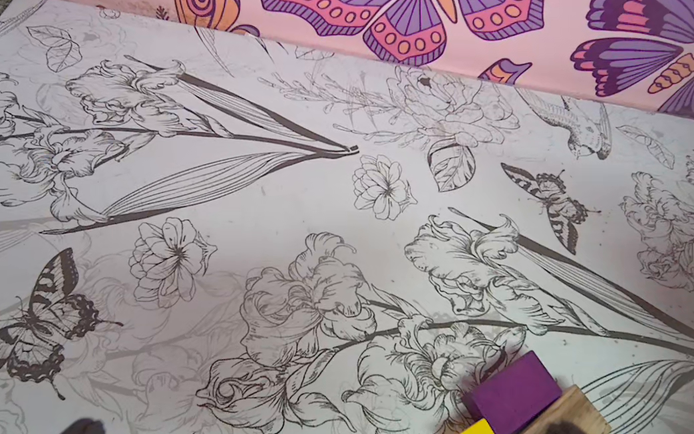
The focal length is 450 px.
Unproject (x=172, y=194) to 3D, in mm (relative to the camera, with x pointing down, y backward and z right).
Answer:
(-17, -329, -131)

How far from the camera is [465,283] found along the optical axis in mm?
347

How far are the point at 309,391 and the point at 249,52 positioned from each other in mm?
312

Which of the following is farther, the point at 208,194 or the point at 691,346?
the point at 691,346

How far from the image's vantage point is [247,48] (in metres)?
0.44

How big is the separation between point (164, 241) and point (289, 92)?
0.607ft

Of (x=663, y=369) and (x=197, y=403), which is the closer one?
(x=197, y=403)

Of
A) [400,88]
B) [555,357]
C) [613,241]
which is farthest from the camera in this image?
[400,88]

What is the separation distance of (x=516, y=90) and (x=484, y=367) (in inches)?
12.44

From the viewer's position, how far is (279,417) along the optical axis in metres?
0.26

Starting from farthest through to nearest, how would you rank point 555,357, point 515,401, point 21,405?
1. point 555,357
2. point 515,401
3. point 21,405

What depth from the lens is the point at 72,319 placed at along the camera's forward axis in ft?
0.87

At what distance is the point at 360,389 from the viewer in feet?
0.93

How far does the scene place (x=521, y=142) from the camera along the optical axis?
460 mm

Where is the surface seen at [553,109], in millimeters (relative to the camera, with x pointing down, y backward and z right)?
(-114, -505, 229)

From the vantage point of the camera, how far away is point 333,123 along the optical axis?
41.1 cm

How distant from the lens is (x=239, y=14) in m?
0.47

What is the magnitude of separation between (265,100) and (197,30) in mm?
113

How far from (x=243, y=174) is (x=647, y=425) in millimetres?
330

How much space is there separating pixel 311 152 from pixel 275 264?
0.362 ft

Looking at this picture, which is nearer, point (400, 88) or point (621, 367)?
point (621, 367)

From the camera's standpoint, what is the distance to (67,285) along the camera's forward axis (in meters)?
0.27

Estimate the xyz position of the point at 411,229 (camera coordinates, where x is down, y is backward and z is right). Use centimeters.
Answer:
(0.8, -36.4, 5.0)
